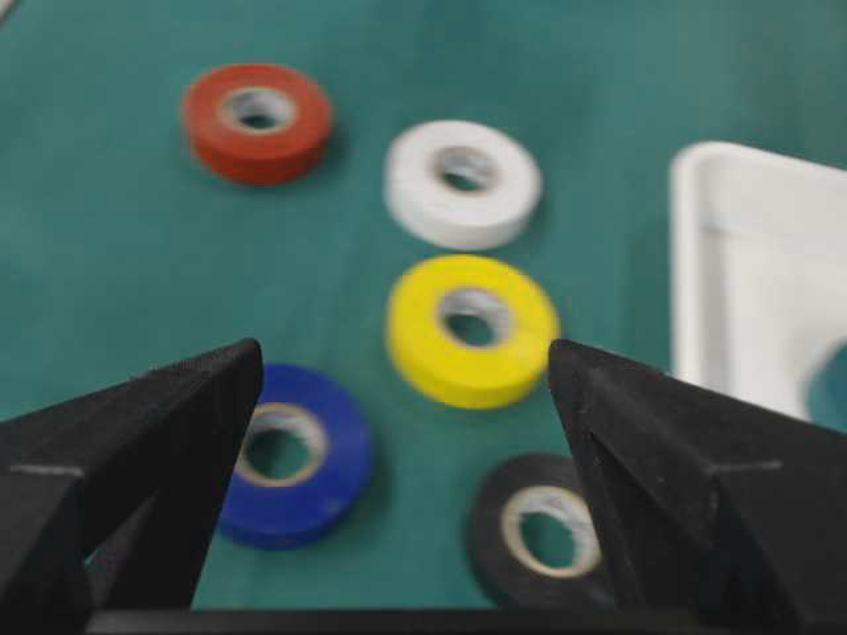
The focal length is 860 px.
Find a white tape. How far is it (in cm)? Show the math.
Pixel: (454, 217)
Edges: (385, 185), (540, 185)
Apparent size = 540 − 385 = 155 px
Actual size ≈ 7.9 cm
Depth = focal length × actual size ÷ apparent size = 860 × 7.9 ÷ 155 = 43.8 cm
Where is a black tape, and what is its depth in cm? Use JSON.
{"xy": [510, 582], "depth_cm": 31.7}
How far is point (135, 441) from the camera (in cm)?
10.3
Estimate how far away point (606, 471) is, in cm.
12.9
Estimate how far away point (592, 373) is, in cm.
12.7
